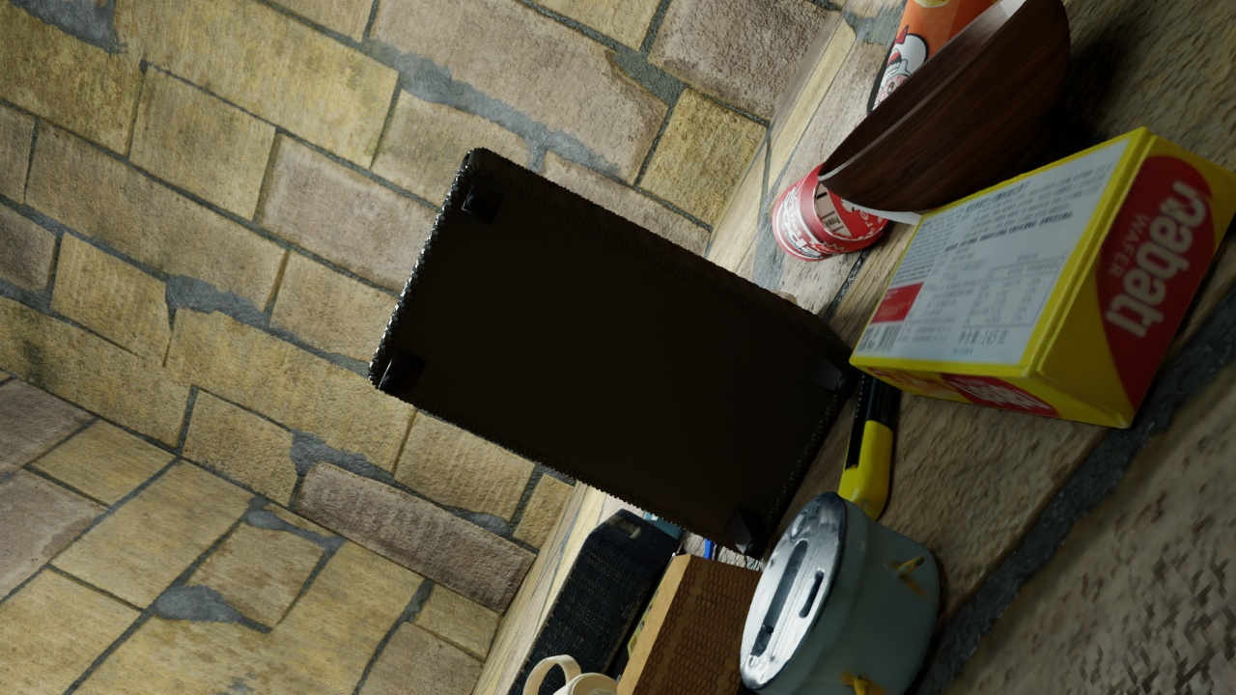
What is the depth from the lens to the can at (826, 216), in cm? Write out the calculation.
Edge pixels: (787, 188), (863, 249)
Real size parallel to the image plane ≈ 8.2 cm
Apparent size = √((863 - 787)² + (249 - 188)²) = 97 px
Focal length ≈ 890 px
Depth = focal length · real size / apparent size = 890 · 8.2 / 97 = 75.2 cm
